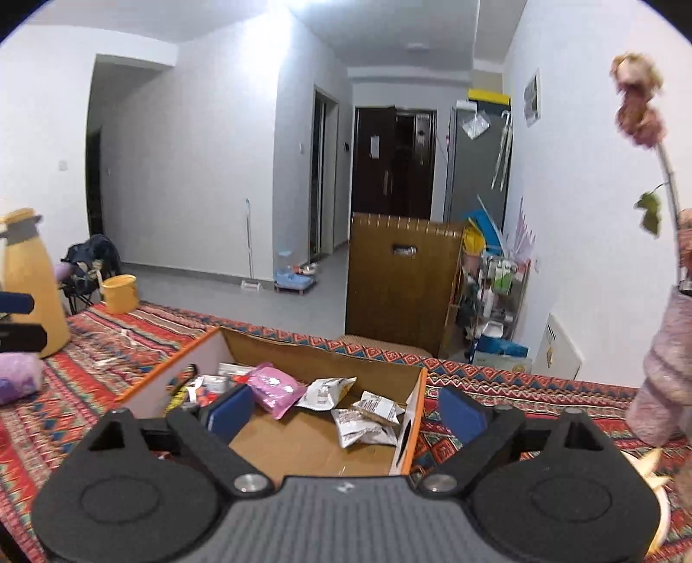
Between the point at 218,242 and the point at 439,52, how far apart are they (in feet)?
10.908

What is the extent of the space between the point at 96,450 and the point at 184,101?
11.745 feet

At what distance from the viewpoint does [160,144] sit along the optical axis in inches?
105.87

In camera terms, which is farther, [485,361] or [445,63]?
[445,63]

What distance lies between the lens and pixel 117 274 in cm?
209.6

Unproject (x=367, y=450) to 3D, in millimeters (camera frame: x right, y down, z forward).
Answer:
(24, 164, 361)

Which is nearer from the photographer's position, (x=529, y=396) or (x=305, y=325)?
(x=529, y=396)

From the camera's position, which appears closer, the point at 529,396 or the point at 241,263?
the point at 529,396

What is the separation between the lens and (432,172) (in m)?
4.112

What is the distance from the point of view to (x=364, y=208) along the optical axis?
4.343m

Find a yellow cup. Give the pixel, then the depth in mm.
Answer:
[120,293], 654 mm

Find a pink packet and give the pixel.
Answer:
(277, 388)

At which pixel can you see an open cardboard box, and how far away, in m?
[302, 351], 0.457 m

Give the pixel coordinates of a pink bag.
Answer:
[20, 377]

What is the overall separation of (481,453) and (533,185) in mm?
2096

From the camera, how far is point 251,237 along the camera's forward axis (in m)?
2.802

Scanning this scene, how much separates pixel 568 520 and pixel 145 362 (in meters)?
0.607

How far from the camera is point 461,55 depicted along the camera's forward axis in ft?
8.809

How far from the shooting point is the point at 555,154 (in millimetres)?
1210

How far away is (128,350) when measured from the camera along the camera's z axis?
1.704ft

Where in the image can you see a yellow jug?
(33, 282)

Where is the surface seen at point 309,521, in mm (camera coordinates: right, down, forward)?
(-6, 35, 46)
